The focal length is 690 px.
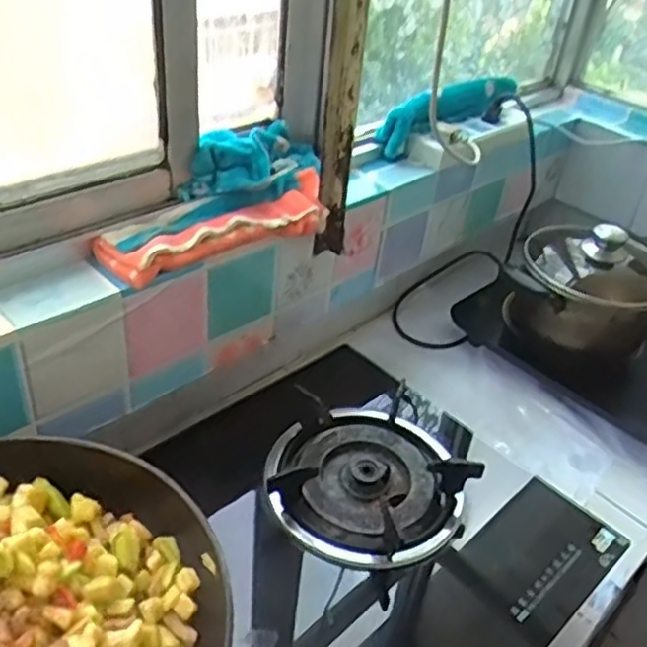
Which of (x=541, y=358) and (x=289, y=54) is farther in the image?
(x=541, y=358)

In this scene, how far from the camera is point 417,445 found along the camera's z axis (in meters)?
0.80

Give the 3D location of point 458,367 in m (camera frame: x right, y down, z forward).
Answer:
(0.212, 0.069, 1.082)

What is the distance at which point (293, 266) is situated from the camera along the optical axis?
0.83 m

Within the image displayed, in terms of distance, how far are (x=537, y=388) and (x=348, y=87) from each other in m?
0.55

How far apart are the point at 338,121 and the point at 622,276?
553 mm

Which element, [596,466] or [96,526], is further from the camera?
[596,466]

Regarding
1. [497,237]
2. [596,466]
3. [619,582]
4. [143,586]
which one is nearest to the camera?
[143,586]

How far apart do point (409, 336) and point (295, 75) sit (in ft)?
1.57

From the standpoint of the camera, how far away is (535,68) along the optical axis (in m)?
1.36

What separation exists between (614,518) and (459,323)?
38.5 cm

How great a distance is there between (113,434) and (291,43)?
0.53 metres

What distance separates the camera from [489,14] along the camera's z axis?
3.530ft

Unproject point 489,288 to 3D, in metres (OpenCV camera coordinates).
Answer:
(0.288, -0.061, 1.192)

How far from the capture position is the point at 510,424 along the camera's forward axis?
0.97 metres

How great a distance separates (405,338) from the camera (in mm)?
1139

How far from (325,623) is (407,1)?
111.5 cm

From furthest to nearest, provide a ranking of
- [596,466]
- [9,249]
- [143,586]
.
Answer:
[596,466]
[9,249]
[143,586]

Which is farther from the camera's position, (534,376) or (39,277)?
(534,376)

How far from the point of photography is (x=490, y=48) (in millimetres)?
1118

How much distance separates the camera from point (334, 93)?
739 millimetres

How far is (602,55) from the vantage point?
52.79 inches

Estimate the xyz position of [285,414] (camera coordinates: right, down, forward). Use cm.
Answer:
(-5.8, 14.0, 105.4)
